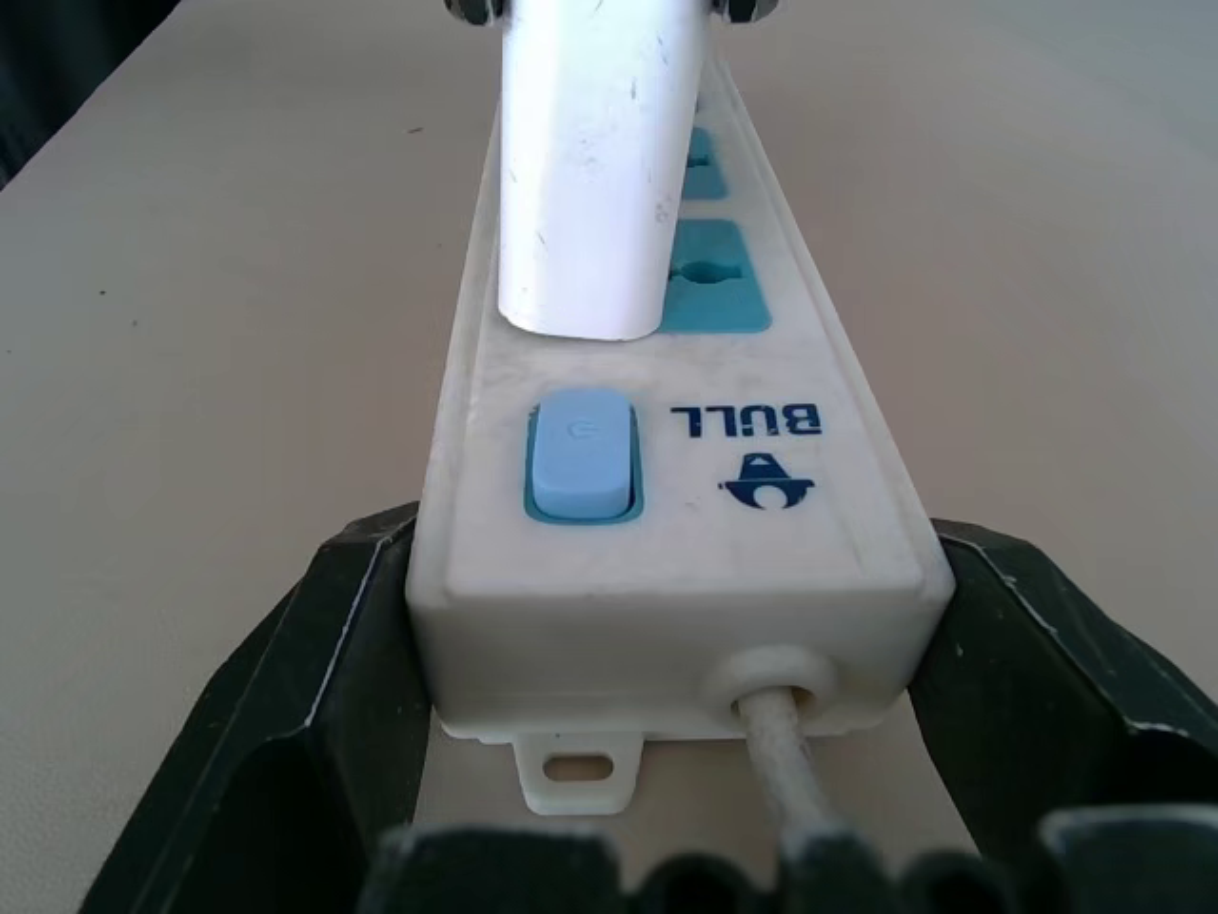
### The power strip seen at (767, 553) stays put; if you carried the blue switch seen at (581, 433) there, would you move it right or left across the image?
right

### Given a maximum jaw aperture of 2.1 cm, is the blue switch seen at (581, 433) too wide to be grasped between the jaws?
Nope

